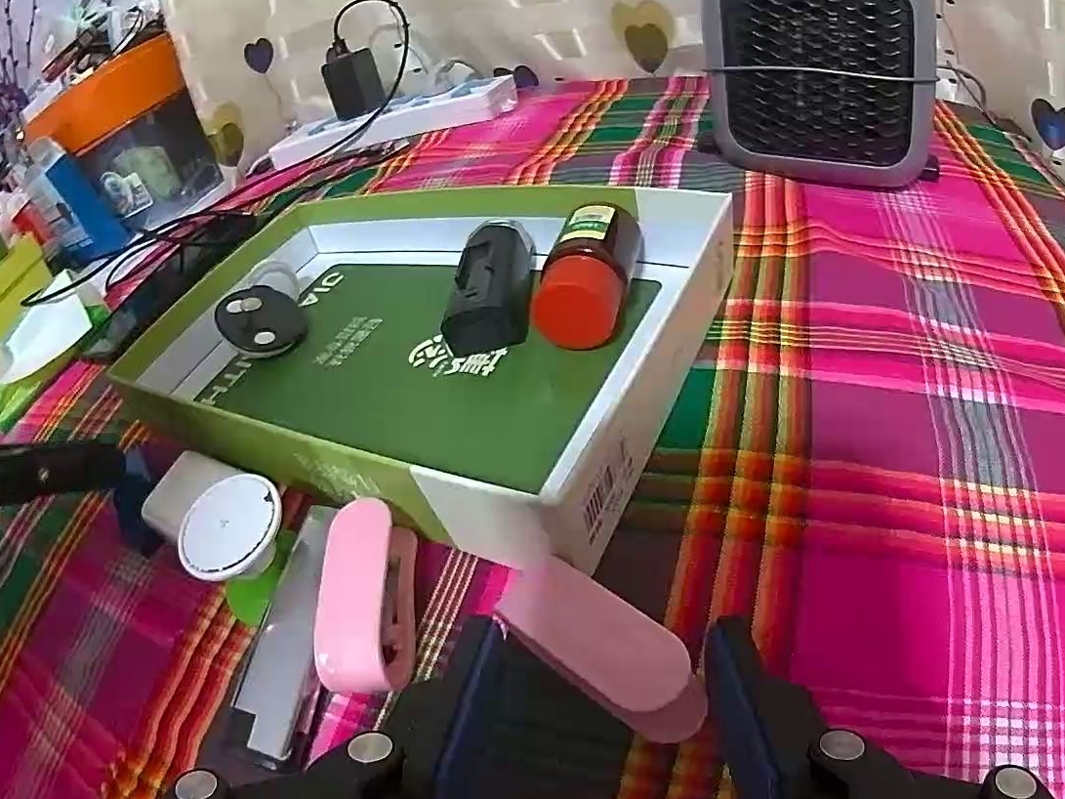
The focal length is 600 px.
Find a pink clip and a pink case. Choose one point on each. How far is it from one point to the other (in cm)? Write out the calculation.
Pink clip: at (367, 567), depth ≈ 13.3 cm
Pink case: at (594, 638), depth ≈ 11.4 cm
Difference across the image ≈ 5.5 cm
Depth difference = 13.3 - 11.4 = 1.9 cm
Distance = sqrt(difference across the image^2 + depth difference^2) = sqrt(5.5^2 + 1.9^2) = 5.8 cm
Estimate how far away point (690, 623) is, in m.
0.14
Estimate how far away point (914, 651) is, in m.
0.12
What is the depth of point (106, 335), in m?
0.30
